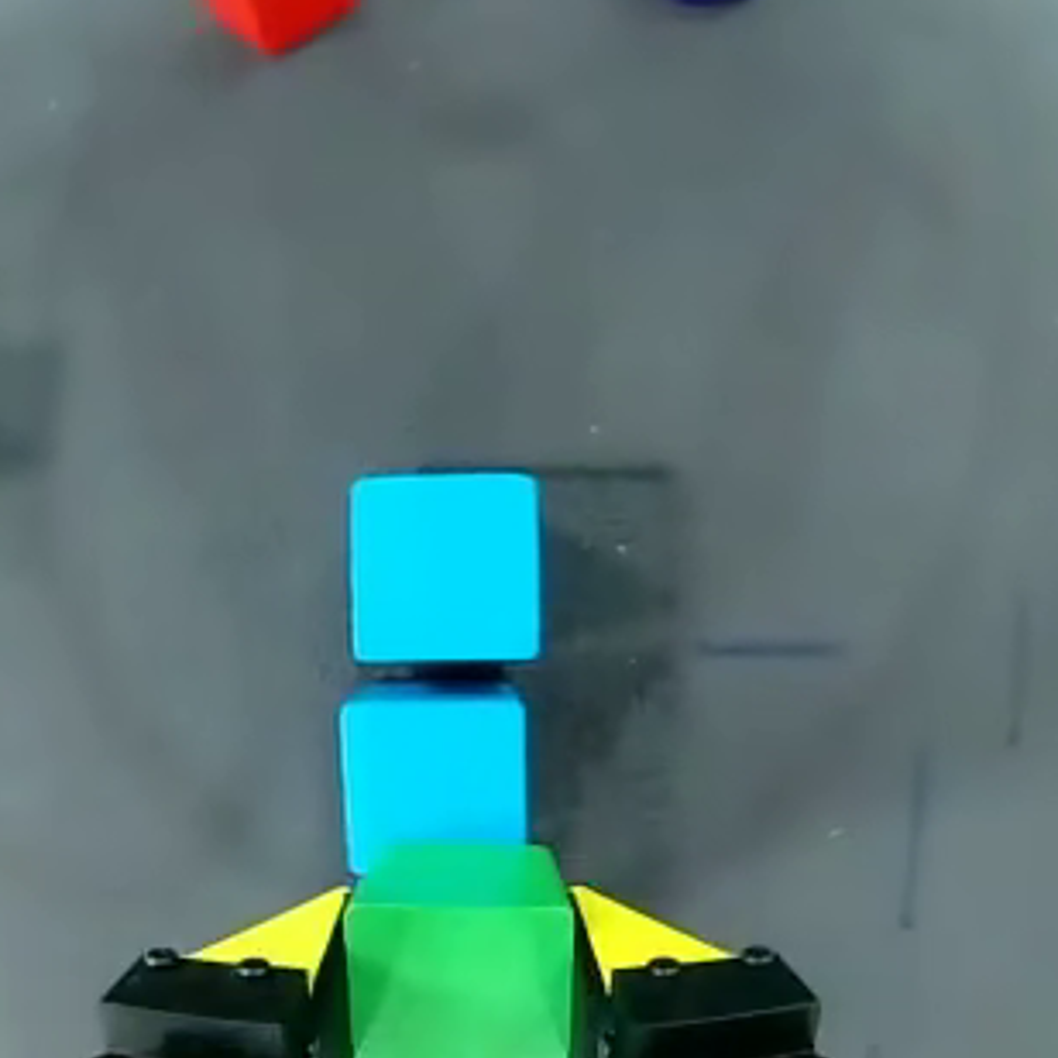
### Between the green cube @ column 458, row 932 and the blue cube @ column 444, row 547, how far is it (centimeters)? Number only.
5.8

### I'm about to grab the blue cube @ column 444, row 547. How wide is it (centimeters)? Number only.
2.9

